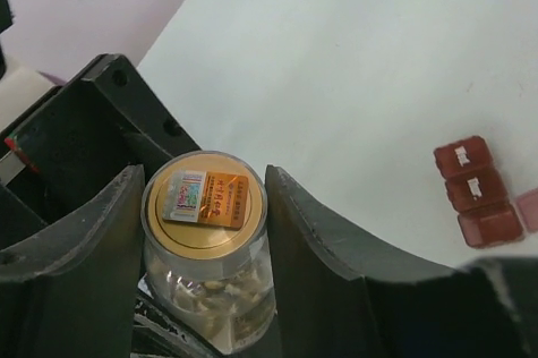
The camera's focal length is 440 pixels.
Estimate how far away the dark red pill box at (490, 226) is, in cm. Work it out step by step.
Physical size: about 2.8 cm
Endpoints: (485, 207), (496, 245)
Size in the image = sqrt((496 - 485)^2 + (245 - 207)^2) = 40 px
Depth = focal length * physical size / size in the image = 440 * 2.8 / 40 = 30.8 cm
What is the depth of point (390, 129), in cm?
43.3
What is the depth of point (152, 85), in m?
0.719
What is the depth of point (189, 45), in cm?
69.3
